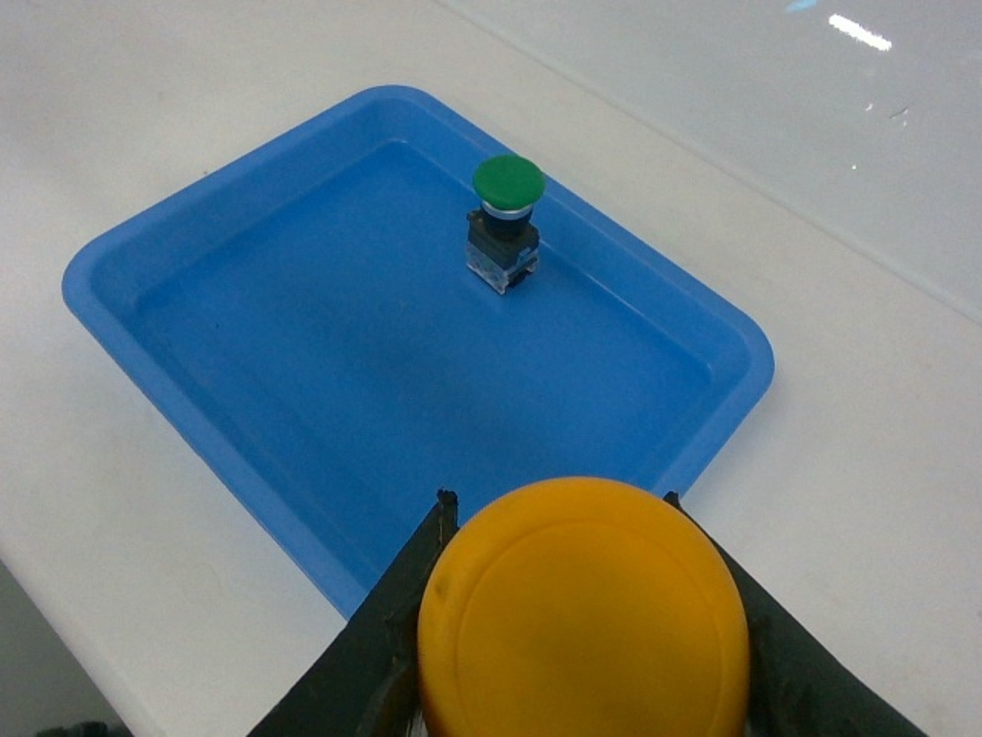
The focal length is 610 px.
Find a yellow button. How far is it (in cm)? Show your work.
Position in the image: (580, 613)
Opposite edges: (421, 607), (741, 607)
Size in pixels = 741 - 421 = 320 px
Real size ≈ 3.8 cm
Distance from the camera = focal length × real size / size in pixels = 610 × 3.8 / 320 = 7.2 cm
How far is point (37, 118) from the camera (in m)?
0.43
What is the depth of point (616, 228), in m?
0.37
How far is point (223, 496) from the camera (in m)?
0.30
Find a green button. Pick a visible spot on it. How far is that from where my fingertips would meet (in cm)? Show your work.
Where the fingertips would meet: pixel (557, 518), depth ≈ 10.1 cm
Green button: pixel (510, 183), depth ≈ 32.0 cm
Forward = object depth - fingertip depth = 32.0 - 10.1 = 21.9 cm
Right of the fingertips ≈ -0.5 cm
Down from the fingertips ≈ -12.6 cm
Total distance = √(forward² + right² + down²) = √(21.9² + (-0.5)² + (-12.6)²) = 25.3 cm
